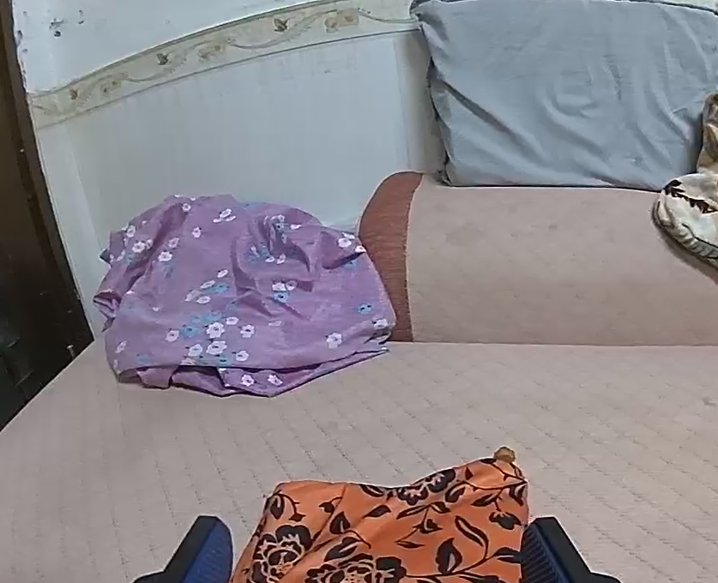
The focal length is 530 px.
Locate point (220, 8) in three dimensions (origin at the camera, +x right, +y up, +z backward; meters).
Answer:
(-0.298, 0.628, -1.003)

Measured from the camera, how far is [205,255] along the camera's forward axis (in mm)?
912

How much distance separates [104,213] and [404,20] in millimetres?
885

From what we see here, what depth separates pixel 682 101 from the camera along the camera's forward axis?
75.4cm

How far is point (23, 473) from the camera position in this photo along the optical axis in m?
0.585

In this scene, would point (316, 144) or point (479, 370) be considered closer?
point (479, 370)

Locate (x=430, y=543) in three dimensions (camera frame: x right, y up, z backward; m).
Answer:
(0.056, -0.196, -0.375)

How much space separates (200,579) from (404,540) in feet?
1.103

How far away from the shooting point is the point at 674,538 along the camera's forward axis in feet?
1.254

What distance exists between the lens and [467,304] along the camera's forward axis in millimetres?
795

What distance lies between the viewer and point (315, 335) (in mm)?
754

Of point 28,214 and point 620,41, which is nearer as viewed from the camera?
point 620,41

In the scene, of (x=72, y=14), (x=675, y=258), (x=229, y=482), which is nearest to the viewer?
(x=229, y=482)

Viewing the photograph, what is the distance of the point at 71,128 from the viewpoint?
1.193m

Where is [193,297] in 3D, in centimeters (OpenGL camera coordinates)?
(-27.0, -0.5, -83.6)

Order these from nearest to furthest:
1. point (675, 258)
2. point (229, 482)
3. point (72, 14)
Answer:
1. point (229, 482)
2. point (675, 258)
3. point (72, 14)

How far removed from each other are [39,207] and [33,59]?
0.400 m

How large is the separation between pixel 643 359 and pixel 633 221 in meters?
0.219

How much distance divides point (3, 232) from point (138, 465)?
2.739 ft

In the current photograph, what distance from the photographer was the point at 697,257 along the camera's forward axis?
0.691 metres

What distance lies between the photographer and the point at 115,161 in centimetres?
120.4

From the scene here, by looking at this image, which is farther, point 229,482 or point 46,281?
point 46,281

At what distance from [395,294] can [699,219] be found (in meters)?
0.497
